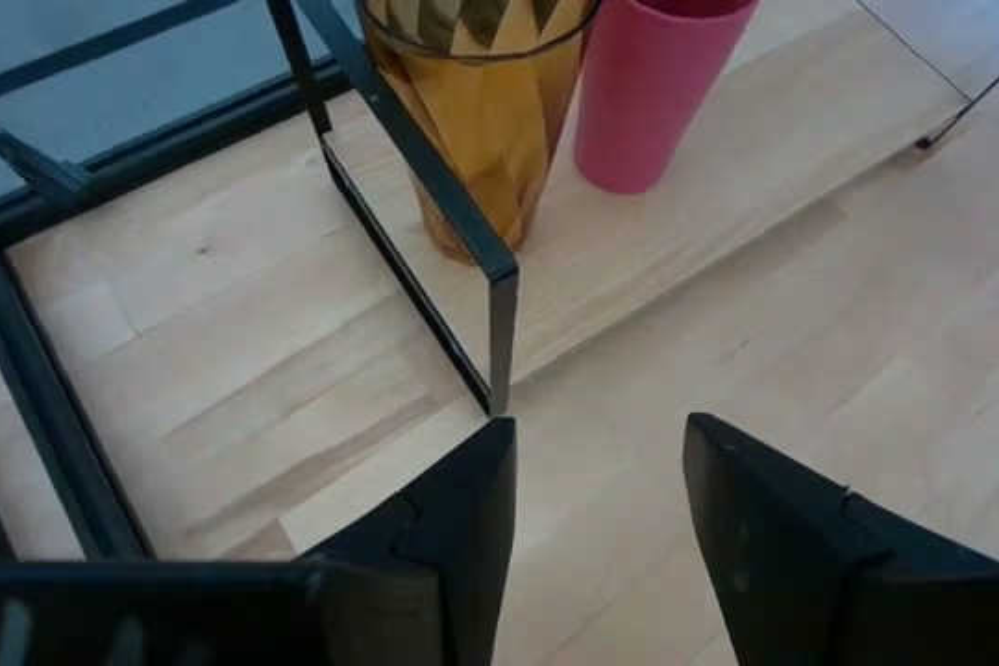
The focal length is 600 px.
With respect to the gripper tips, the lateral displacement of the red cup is 2 inches to the right.
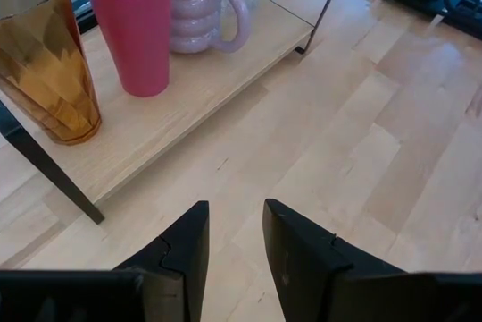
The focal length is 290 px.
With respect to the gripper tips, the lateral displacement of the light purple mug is 1 inch to the left.
